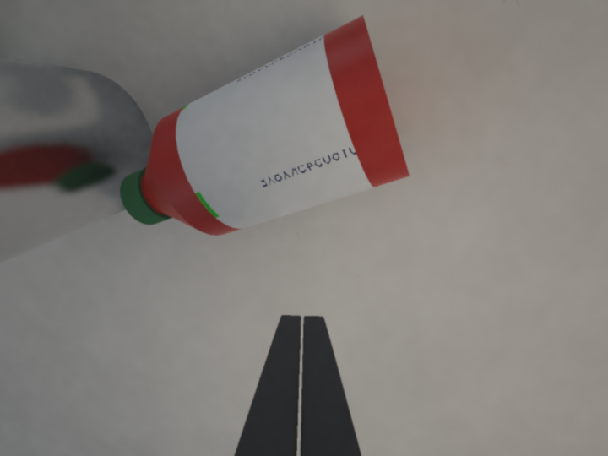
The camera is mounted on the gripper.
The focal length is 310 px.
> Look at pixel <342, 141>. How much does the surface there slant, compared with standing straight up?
76 degrees
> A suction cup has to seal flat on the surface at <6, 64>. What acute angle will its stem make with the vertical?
88 degrees
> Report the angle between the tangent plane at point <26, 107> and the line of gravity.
2 degrees
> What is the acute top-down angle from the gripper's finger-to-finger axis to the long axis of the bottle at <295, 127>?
23 degrees
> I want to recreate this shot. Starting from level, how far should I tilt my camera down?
65 degrees
